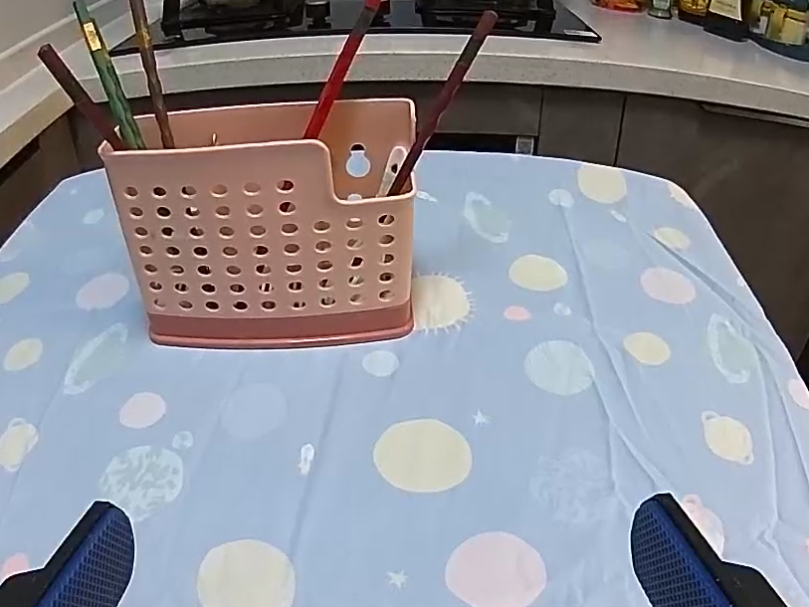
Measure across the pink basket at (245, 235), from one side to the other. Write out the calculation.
True size ~ 15.8 cm
Edges: (256, 106), (270, 346)
Size in pixels = sqrt((270 - 256)**2 + (346 - 106)**2) = 240 px
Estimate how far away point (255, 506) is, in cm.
31.5
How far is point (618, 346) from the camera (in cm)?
40.4
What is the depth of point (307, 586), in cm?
28.1
